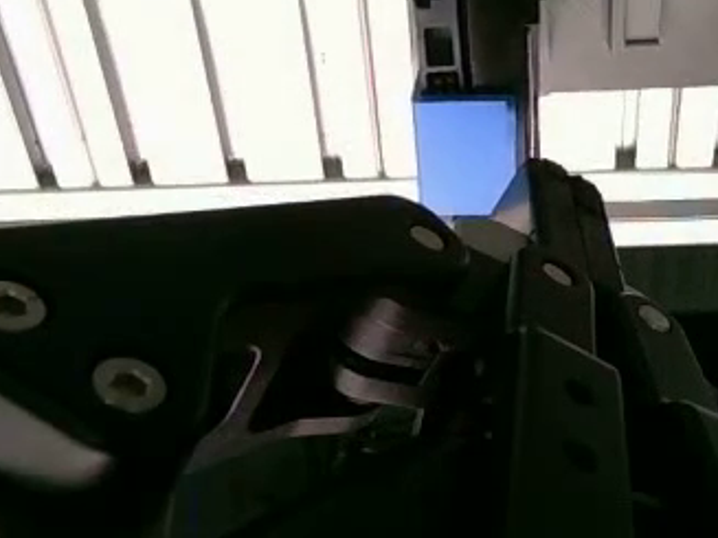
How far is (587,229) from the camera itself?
0.14 metres

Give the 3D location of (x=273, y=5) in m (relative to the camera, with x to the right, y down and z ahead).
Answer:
(-0.030, -0.097, 0.328)

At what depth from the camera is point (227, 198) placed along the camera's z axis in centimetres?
37.7

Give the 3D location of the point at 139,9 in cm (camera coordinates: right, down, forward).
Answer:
(-8.0, -9.6, 33.6)

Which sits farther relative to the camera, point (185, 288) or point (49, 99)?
point (49, 99)

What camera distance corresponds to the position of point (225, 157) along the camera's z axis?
366 millimetres

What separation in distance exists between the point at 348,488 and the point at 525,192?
77 millimetres

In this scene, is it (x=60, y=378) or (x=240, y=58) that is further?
(x=240, y=58)

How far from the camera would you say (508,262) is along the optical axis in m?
0.12

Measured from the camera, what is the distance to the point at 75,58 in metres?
0.35

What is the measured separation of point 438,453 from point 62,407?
0.115ft

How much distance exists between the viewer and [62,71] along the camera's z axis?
35.4 cm

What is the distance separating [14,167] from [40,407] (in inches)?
13.04

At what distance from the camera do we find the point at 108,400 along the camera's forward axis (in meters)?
0.08

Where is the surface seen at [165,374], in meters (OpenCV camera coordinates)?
(-0.017, 0.010, 0.081)

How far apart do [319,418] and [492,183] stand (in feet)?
0.28

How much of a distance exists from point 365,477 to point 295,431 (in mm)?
25

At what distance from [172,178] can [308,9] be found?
0.09 meters

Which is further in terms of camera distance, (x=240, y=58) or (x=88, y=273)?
(x=240, y=58)

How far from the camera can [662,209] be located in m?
0.35

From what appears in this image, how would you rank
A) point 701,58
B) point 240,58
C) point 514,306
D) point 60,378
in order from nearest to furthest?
point 60,378
point 514,306
point 701,58
point 240,58

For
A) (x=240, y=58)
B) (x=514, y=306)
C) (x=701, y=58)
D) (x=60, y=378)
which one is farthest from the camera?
(x=240, y=58)

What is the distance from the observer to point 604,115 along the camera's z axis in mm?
332
